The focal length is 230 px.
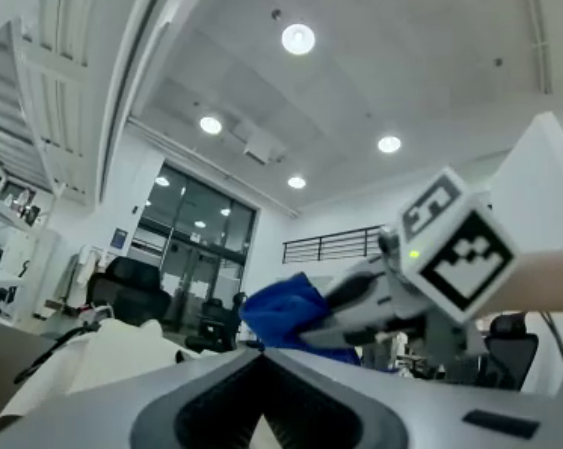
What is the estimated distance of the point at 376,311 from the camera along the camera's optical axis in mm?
167

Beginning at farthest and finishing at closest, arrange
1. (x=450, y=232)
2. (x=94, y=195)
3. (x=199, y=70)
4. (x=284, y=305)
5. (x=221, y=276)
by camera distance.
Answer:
1. (x=221, y=276)
2. (x=199, y=70)
3. (x=94, y=195)
4. (x=284, y=305)
5. (x=450, y=232)

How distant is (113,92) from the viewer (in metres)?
1.577

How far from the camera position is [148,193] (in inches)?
199.84

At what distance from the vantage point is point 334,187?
299.28 inches

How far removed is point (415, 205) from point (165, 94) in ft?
22.230

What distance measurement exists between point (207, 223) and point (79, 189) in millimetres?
3481

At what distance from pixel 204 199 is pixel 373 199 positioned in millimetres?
4896

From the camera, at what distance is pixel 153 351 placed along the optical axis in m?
0.183

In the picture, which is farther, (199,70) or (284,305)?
(199,70)

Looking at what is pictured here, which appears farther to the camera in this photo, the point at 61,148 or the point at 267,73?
the point at 267,73

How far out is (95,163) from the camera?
2393mm

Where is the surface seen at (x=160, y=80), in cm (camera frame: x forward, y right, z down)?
(475.7, -293.8, -369.3)

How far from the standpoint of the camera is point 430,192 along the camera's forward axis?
165 millimetres

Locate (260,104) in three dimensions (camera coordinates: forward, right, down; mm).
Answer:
(5412, -490, -3046)

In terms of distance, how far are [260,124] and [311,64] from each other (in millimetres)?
2102

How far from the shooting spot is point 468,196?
0.117 metres

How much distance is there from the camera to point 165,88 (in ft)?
16.249

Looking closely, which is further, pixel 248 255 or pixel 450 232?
pixel 248 255

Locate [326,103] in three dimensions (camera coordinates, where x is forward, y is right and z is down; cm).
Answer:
(518.1, 112.3, -293.5)

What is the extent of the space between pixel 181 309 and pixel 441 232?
6.247 meters

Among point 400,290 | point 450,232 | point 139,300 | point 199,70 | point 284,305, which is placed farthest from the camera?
point 199,70

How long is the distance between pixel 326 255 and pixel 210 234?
11.286 feet
